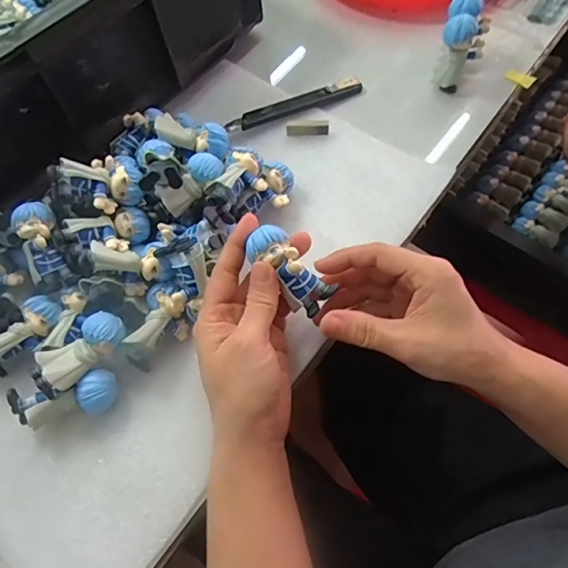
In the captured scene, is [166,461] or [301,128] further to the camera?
[301,128]

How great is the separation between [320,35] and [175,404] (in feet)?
1.305

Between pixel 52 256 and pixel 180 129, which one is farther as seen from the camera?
pixel 180 129

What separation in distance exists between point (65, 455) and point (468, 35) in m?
0.442

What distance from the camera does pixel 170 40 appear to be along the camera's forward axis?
40.1 cm

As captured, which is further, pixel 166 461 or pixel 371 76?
pixel 371 76

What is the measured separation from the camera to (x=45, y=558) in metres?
0.277

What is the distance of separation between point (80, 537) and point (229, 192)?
0.791 feet

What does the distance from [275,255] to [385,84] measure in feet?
0.867

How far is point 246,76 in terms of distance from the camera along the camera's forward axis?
0.454 meters

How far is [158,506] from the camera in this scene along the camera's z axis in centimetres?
28.7

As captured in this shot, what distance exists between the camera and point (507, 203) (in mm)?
599

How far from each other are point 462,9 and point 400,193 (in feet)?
0.557

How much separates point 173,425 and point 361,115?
0.312 m

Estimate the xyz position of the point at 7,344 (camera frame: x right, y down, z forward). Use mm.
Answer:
(-187, 41, 318)

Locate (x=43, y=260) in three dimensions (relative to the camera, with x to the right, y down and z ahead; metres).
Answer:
(-0.166, -0.016, 0.324)

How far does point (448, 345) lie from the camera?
0.891ft

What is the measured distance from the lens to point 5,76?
313 millimetres

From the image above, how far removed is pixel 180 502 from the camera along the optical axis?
287 mm

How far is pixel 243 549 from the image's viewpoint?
0.808 feet

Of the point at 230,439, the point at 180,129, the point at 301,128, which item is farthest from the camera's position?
the point at 301,128

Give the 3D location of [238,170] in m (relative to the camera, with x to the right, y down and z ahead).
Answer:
(-0.033, -0.084, 0.346)

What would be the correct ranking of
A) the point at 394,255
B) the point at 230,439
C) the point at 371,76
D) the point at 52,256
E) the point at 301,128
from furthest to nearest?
the point at 371,76
the point at 301,128
the point at 52,256
the point at 394,255
the point at 230,439
